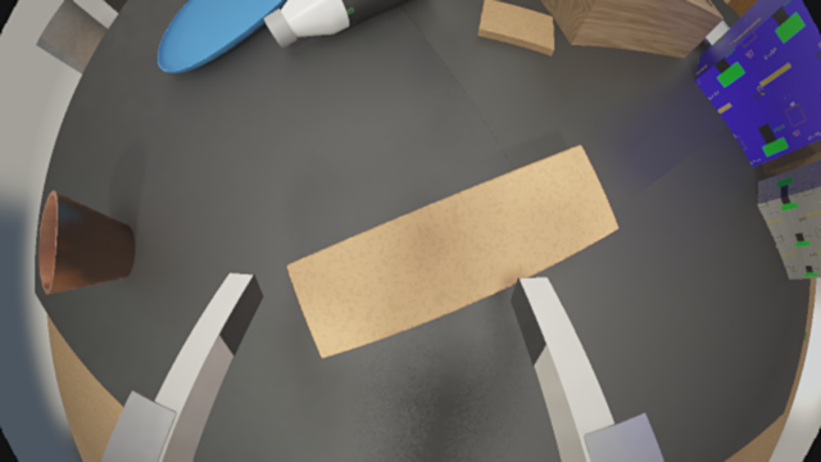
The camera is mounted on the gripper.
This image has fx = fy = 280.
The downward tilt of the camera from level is 82 degrees.
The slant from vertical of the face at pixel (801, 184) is 0 degrees.
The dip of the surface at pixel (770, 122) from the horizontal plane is 90 degrees.
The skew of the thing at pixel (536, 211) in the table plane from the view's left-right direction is 22 degrees.
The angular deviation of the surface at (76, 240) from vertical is 9 degrees.
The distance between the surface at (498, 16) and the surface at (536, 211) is 0.159 m.
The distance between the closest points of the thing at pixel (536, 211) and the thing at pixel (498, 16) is 0.090 m.
